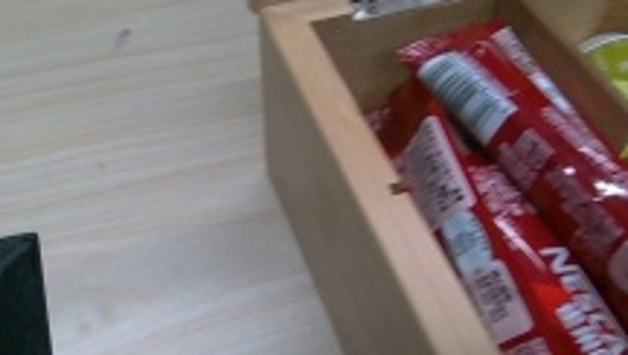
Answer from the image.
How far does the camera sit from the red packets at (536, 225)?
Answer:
The red packets at (536, 225) appears at a camera distance of 15.3 cm.
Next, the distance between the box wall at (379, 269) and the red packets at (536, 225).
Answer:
The distance of the box wall at (379, 269) from the red packets at (536, 225) is about 4.0 cm.
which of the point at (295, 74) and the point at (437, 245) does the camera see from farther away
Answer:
Seen from the camera, of the point at (295, 74) and the point at (437, 245) the further one is the point at (295, 74).
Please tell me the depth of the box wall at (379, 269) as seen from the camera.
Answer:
Along the camera's viewing axis, the box wall at (379, 269) is 14.5 cm out.
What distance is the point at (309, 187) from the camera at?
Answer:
The range from the camera to the point at (309, 187) is 19.1 cm.
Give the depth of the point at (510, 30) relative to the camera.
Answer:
The point at (510, 30) lies at roughly 19.7 cm from the camera.
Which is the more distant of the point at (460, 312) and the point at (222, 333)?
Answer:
Of the point at (460, 312) and the point at (222, 333), the one with the larger depth is the point at (222, 333).
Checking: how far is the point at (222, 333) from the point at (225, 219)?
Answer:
A straight line from the point at (222, 333) to the point at (225, 219) would be 4.7 cm long.
